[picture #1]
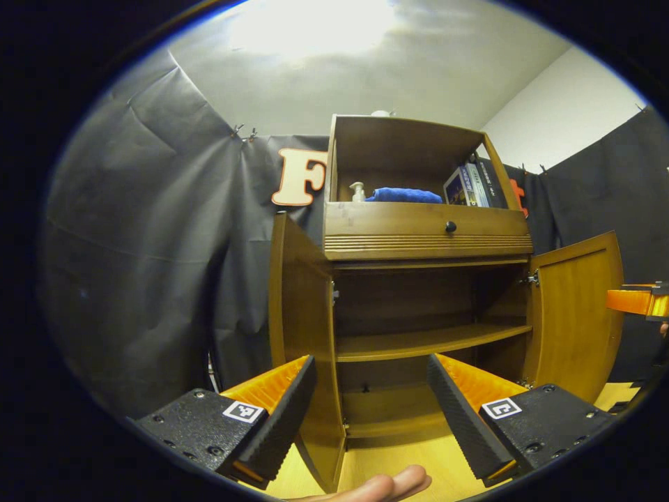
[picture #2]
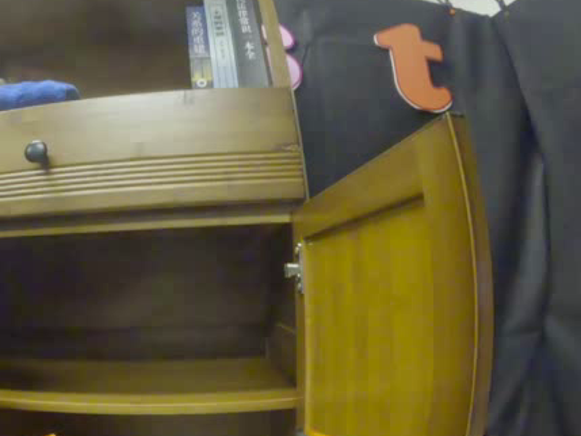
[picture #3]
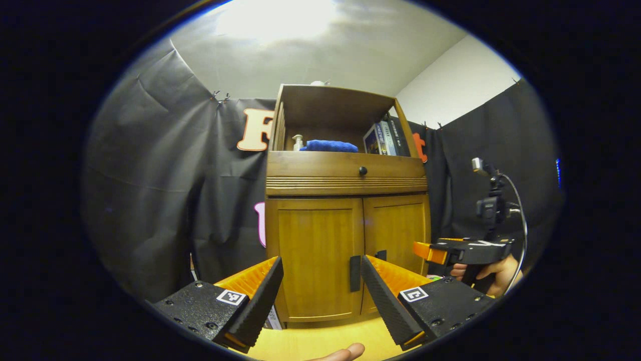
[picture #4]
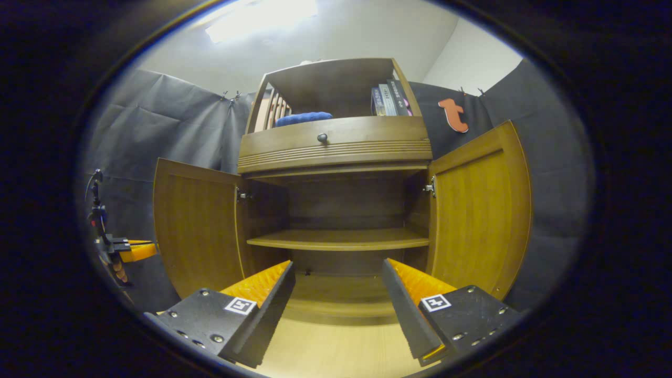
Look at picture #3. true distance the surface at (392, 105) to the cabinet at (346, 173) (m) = 0.581
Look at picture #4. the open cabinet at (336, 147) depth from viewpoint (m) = 0.413
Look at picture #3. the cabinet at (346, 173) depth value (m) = 0.456
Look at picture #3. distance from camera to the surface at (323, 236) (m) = 0.405
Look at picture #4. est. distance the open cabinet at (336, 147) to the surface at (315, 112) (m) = 0.181
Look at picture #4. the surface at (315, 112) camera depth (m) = 0.477
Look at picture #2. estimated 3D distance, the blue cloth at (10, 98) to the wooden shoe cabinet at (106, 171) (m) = 0.195
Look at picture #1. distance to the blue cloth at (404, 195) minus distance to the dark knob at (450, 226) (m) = 0.073
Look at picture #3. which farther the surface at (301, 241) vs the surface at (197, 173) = surface at (197, 173)
